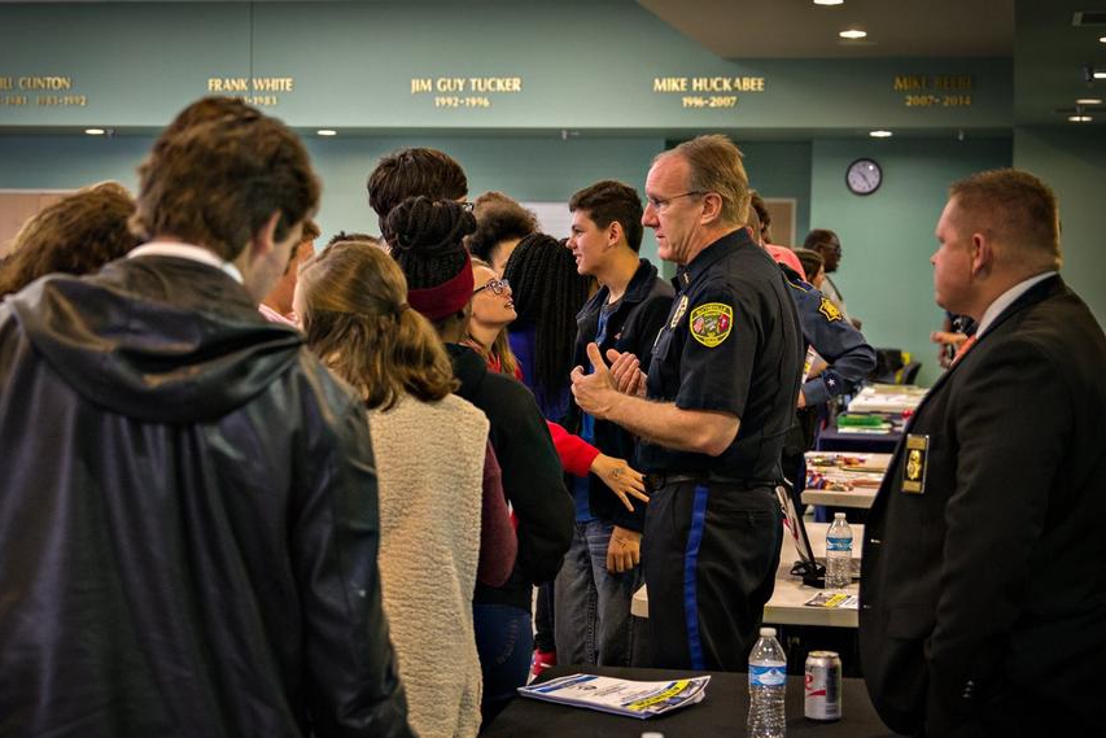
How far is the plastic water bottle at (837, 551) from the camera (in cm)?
371.5
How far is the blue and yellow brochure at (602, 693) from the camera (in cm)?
253.9
